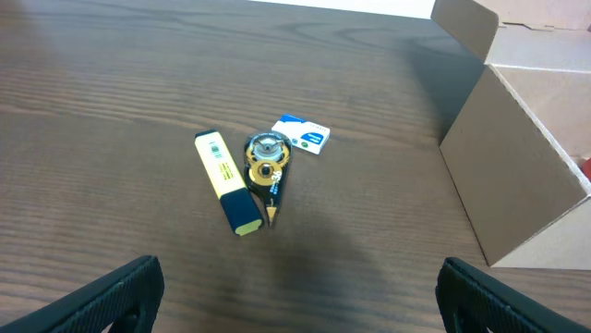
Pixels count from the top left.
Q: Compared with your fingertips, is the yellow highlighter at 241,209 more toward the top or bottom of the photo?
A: top
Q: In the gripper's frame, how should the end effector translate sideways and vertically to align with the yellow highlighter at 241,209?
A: 4.4 centimetres to the left; 6.2 centimetres down
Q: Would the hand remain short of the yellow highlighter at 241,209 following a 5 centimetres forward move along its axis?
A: yep
